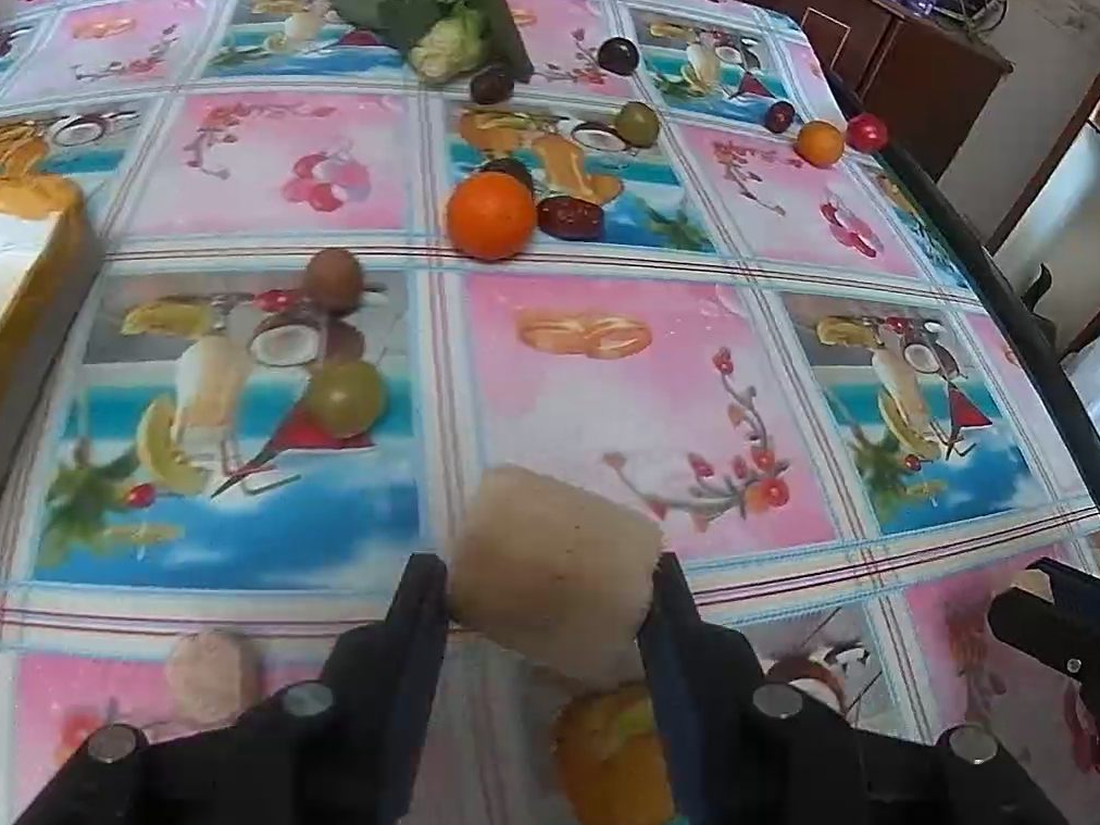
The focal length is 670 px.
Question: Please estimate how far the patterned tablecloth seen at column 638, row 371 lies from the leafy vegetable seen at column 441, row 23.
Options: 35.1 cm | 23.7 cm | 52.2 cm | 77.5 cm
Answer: 23.7 cm

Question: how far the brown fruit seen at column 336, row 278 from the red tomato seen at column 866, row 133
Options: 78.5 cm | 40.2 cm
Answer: 40.2 cm

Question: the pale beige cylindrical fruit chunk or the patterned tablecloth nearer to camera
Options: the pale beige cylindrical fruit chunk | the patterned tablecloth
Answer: the pale beige cylindrical fruit chunk

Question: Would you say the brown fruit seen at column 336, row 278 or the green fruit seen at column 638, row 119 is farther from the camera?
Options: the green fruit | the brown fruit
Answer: the green fruit

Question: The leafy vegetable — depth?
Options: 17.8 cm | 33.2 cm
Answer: 33.2 cm

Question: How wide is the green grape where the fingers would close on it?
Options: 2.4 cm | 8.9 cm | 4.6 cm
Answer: 2.4 cm

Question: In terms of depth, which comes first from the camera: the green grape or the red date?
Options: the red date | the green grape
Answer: the green grape

